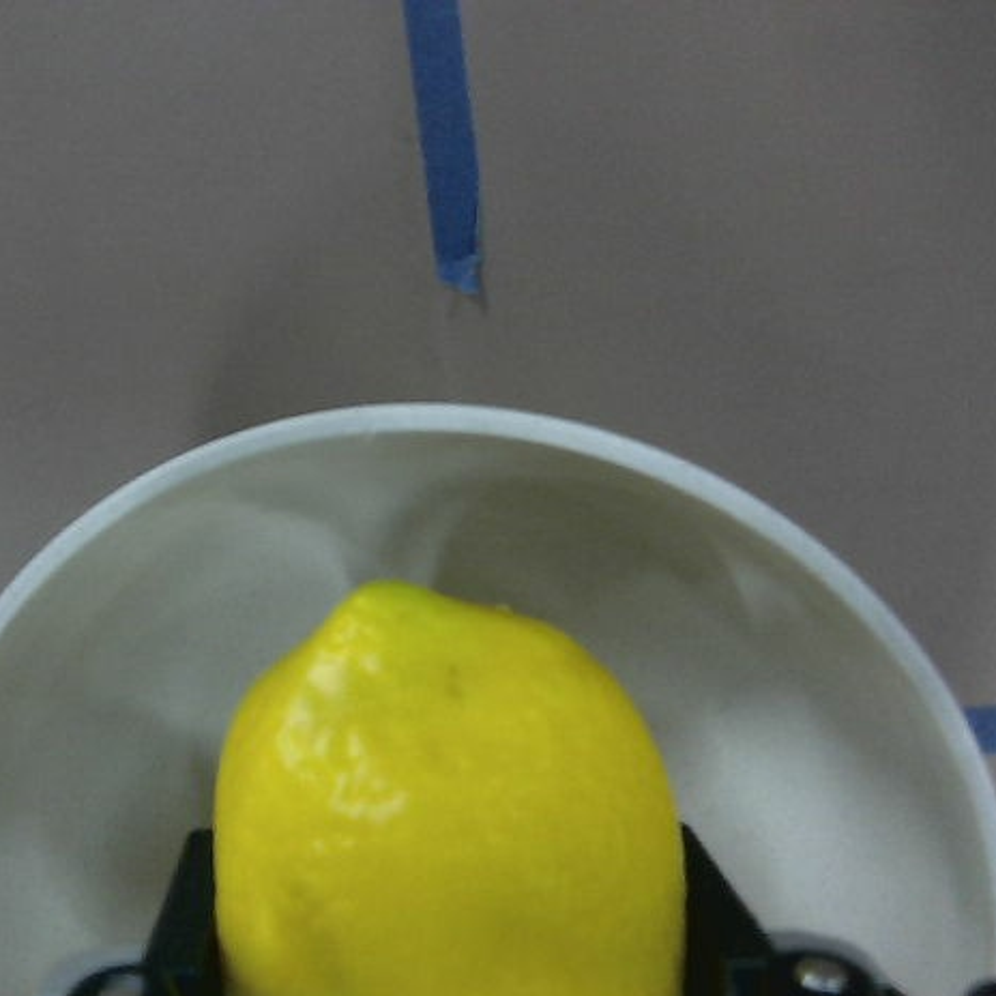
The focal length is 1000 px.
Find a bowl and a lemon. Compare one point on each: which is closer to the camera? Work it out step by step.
Bowl: pixel (827, 773), depth ≈ 16.0 cm
Lemon: pixel (451, 846), depth ≈ 11.5 cm
Comparison: 11.5 < 16.0
Closer to the camera: lemon
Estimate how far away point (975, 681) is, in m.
0.19
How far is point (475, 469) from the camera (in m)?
0.17
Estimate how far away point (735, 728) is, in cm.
18.0
